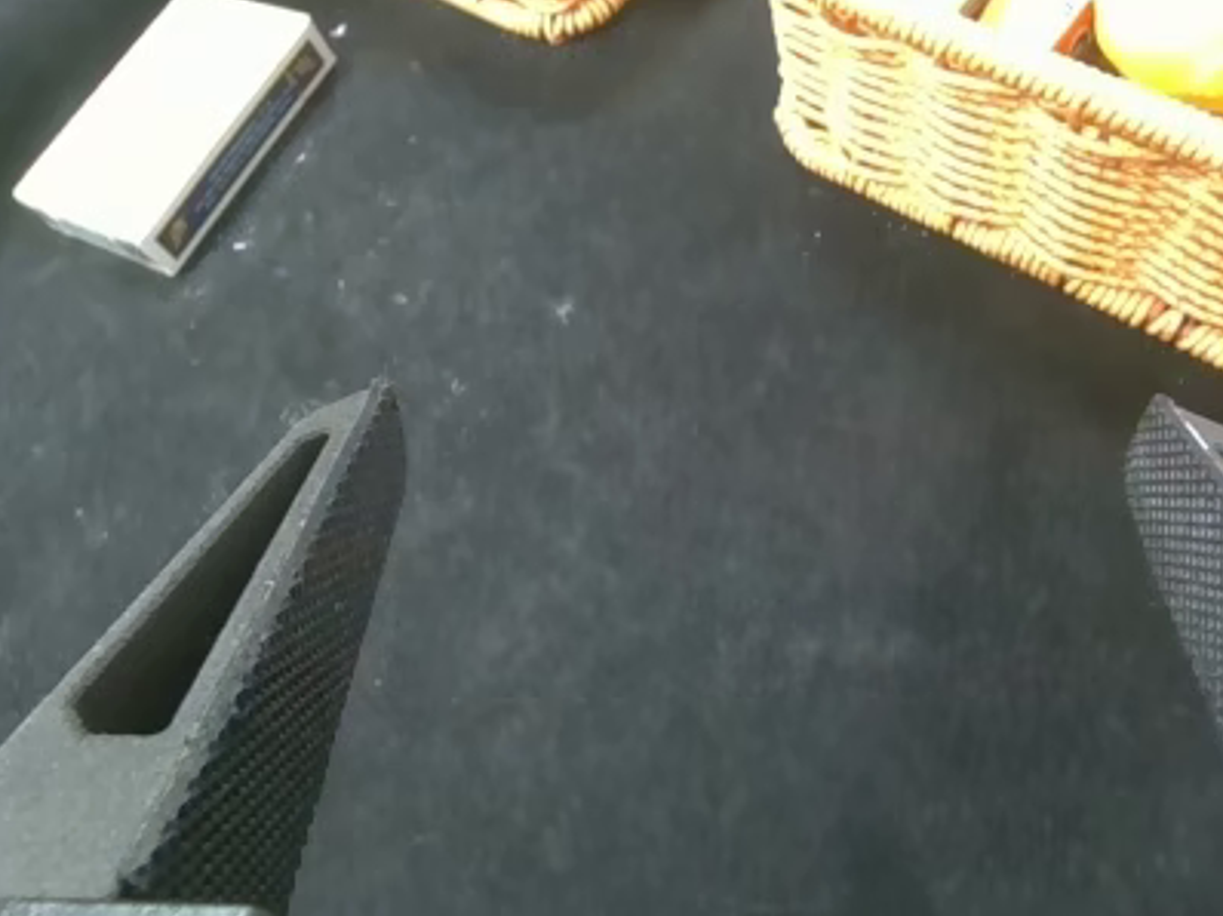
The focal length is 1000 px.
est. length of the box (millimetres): 97
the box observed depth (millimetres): 314
